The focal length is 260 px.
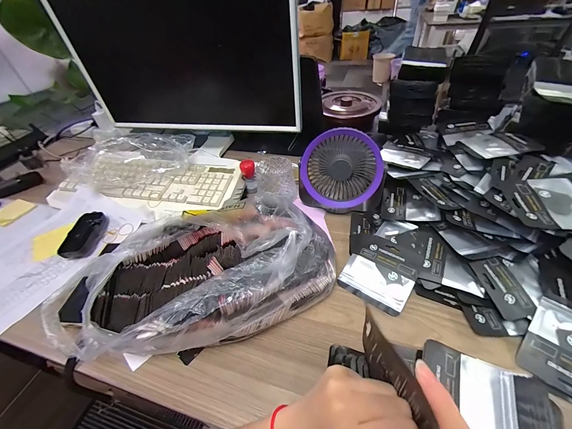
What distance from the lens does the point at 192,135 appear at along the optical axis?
27.24 inches

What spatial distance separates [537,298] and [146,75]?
4.283 feet

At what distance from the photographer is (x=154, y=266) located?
40.2 cm

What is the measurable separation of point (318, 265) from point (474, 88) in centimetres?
56.3

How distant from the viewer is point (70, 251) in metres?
0.509

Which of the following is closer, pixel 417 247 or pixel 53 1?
pixel 417 247

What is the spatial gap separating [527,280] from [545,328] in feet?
0.207

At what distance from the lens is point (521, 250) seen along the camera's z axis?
14.91 inches

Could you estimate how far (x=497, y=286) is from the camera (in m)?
0.364

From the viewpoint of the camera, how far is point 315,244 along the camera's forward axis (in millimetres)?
386

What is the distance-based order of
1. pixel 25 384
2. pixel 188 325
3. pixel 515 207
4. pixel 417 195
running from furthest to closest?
1. pixel 25 384
2. pixel 417 195
3. pixel 515 207
4. pixel 188 325

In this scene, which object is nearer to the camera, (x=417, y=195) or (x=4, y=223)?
(x=417, y=195)

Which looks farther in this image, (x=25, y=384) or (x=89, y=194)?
(x=25, y=384)

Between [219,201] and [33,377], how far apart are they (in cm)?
83.4

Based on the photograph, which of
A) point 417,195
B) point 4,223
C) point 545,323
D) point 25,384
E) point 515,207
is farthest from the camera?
point 25,384

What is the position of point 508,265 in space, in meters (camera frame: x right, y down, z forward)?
(0.326, 0.075, 0.378)

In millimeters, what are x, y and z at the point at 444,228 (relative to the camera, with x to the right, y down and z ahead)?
(262, 23, 427)

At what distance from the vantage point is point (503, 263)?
1.245ft

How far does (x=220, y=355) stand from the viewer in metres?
0.357

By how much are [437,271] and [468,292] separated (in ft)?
0.157

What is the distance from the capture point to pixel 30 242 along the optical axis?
0.569 m

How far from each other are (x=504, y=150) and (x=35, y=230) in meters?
0.999

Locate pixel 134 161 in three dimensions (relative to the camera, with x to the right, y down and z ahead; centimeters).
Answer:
(-39.7, -13.9, 67.6)
